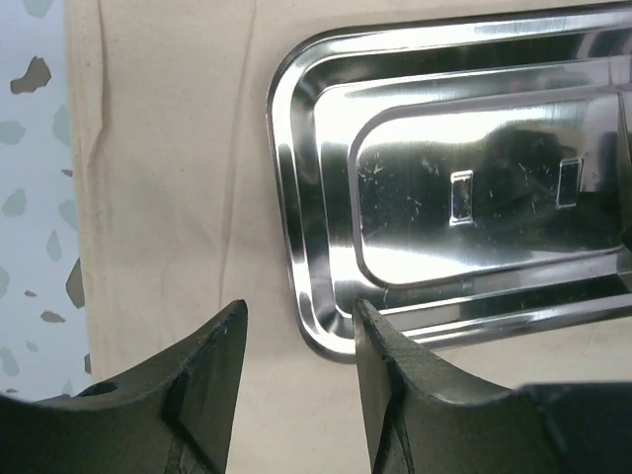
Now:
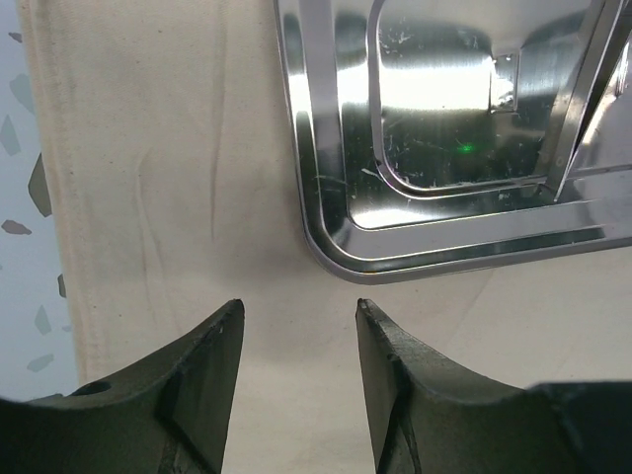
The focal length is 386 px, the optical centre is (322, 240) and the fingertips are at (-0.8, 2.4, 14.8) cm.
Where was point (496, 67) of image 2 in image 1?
[454, 189]
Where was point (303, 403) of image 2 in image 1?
[292, 462]
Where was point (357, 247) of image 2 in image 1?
[340, 329]
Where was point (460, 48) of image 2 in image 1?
[424, 176]
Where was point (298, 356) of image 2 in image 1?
[288, 422]
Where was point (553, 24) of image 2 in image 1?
[499, 158]
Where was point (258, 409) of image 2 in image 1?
[252, 465]
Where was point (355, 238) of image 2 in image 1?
[337, 323]
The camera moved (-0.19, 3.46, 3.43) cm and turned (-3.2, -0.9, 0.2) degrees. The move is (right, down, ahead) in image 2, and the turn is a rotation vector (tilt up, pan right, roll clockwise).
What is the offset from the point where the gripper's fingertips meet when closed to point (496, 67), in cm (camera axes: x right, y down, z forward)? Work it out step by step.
In image 1: (454, 189)
Lens distortion: small
Without the rotation = (454, 189) rotated by (3.2, 0.9, -0.2) degrees = (462, 166)
Disparity in y = 166 - 67 = 99 px
Pixels from centre = 166 - 240 = -74 px
Depth = (focal length * move down - pixels from centre * move ahead) / disparity = (386 * 3.46 - (-74) * 3.43) / 99 = (1335.56 - (-253.82)) / 99 = 1589.38 / 99 = 16.1 cm
Right of the camera = (x - centre x) * depth / focal length = (496 - 322) * 16.1 / 386 = 7.3 cm
Down from the camera = (y - centre y) * depth / focal length = (67 - 240) * 16.1 / 386 = -7.2 cm
Offset = (right, down, depth) - fingertips = (7.3, -7.2, 16.1) - (-0.8, 2.4, 14.8) = (8.1, -9.6, 1.3) cm
If I closed now, would that point be between the fingertips? no
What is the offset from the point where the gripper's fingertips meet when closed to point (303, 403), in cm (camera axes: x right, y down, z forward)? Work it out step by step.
In image 1: (292, 462)
Lens distortion: small
Without the rotation = (292, 462) rotated by (3.2, 0.9, -0.2) degrees = (300, 434)
Disparity in y = 434 - 403 = 31 px
Pixels from centre = 434 - 240 = 194 px
Depth = (focal length * move down - pixels from centre * move ahead) / disparity = (386 * 3.46 - 194 * 3.43) / 31 = (1335.56 - 665.42) / 31 = 670.14 / 31 = 21.6 cm
Right of the camera = (x - centre x) * depth / focal length = (303 - 322) * 21.6 / 386 = -1.1 cm
Down from the camera = (y - centre y) * depth / focal length = (403 - 240) * 21.6 / 386 = 9.1 cm
Offset = (right, down, depth) - fingertips = (-1.1, 9.1, 21.6) - (-0.8, 2.4, 14.8) = (-0.3, 6.7, 6.8) cm
If I closed now, would that point be between the fingertips? no
